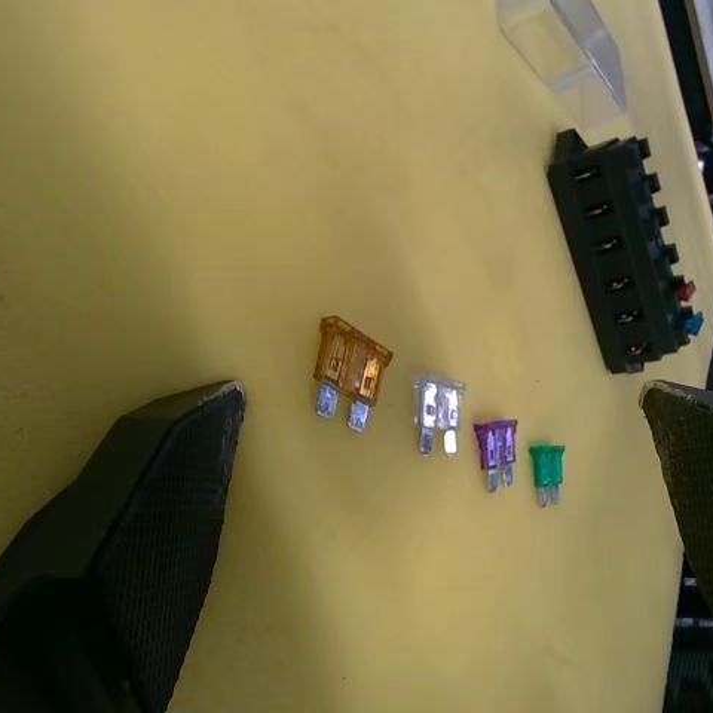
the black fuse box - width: 35 millimetres
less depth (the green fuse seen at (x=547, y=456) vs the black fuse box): the green fuse
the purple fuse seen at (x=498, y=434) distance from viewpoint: 157 millimetres
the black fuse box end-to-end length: 91 millimetres
